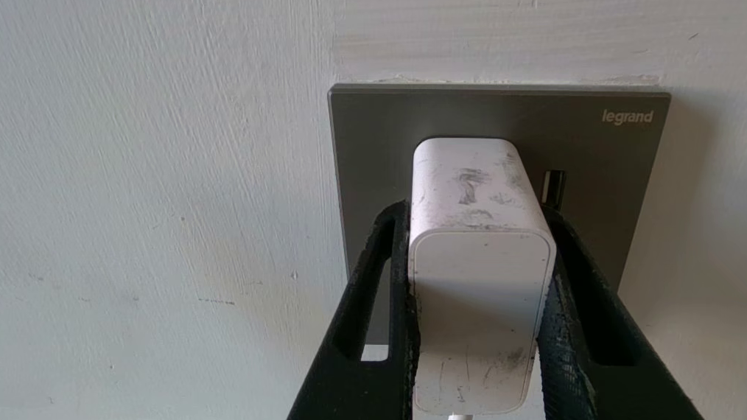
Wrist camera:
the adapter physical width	1.1in.
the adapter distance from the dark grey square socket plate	1.9in.
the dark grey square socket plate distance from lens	5.0in.
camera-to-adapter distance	3.8in.
